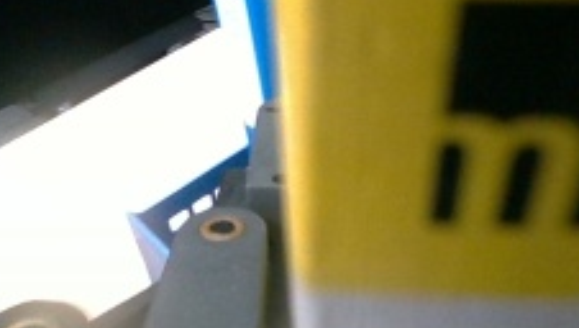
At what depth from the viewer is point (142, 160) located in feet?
1.62

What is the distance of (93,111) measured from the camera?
0.56 metres

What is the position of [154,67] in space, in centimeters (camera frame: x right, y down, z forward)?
(-14.7, -10.6, 60.6)

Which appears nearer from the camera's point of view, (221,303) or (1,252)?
(221,303)

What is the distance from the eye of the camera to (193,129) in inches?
20.48

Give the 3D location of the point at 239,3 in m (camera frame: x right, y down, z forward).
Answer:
(-0.024, -0.077, 0.263)

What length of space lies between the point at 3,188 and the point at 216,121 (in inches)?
7.53

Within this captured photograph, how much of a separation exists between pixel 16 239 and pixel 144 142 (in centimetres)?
13.2

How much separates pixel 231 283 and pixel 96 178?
0.44 metres

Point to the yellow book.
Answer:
(523,57)

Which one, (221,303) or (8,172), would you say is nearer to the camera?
(221,303)

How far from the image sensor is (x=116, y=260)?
0.42 meters

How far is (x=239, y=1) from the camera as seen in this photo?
0.26 meters

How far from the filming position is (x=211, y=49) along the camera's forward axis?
2.048ft

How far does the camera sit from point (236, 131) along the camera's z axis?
0.51 m

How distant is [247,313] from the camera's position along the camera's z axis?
0.222 feet

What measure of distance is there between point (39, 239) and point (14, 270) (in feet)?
0.10
